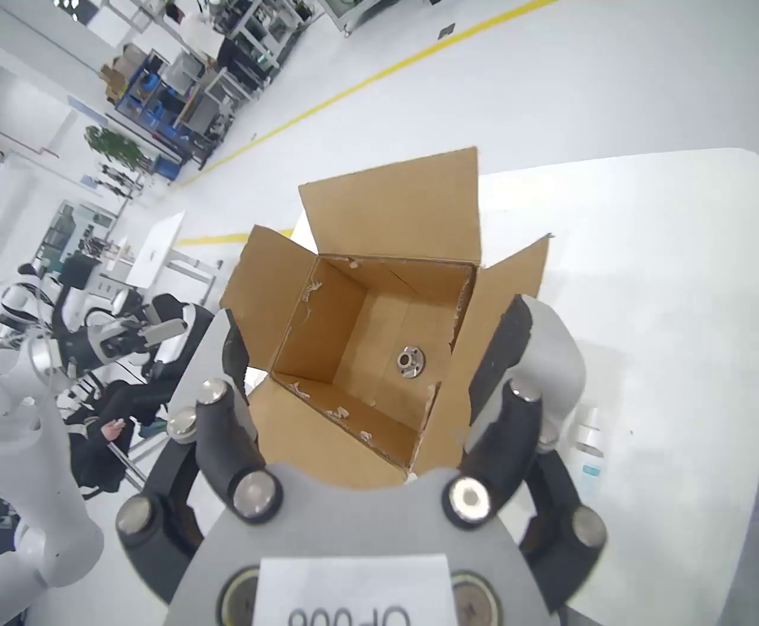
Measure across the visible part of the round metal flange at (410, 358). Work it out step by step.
Actual size: about 5.2 cm
Edges: (410, 346), (410, 377)
Size in pixels = 377 - 346 = 31 px
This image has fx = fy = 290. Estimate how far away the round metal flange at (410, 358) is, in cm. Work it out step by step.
Distance = focal length * actual size / size in pixels = 290 * 5.2 / 31 = 48.6 cm
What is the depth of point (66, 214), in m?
4.85
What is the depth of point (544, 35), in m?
1.36
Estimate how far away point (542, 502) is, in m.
0.07
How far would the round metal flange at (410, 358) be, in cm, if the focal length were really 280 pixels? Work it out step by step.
Distance = focal length * actual size / size in pixels = 280 * 5.2 / 31 = 47.0 cm
